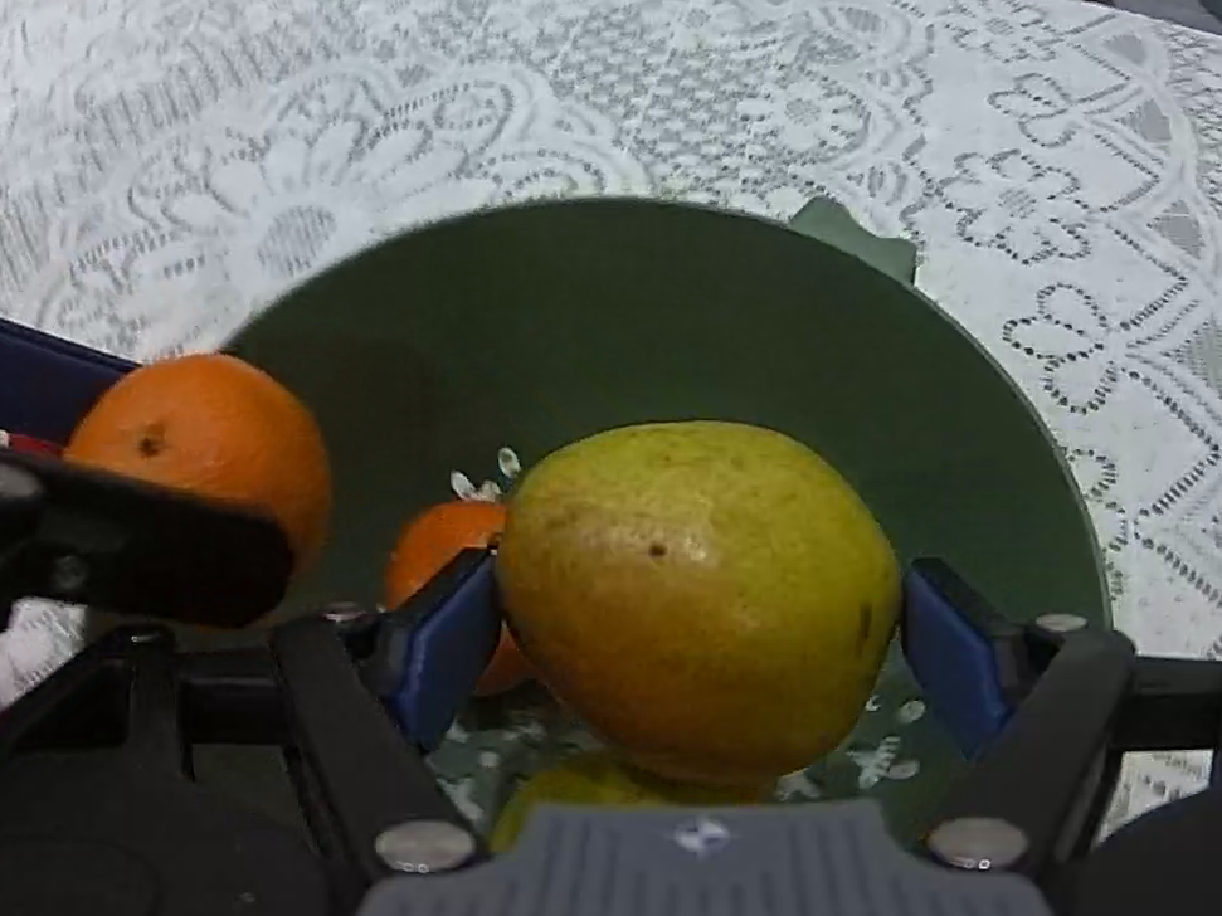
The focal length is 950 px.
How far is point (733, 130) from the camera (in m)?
0.376
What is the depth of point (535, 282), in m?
0.230
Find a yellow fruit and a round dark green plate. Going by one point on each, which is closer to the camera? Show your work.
Yellow fruit: at (701, 584), depth ~ 12.2 cm
Round dark green plate: at (532, 329), depth ~ 23.7 cm
Comparison: 12.2 < 23.7
Closer to the camera: yellow fruit
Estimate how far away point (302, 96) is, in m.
0.395
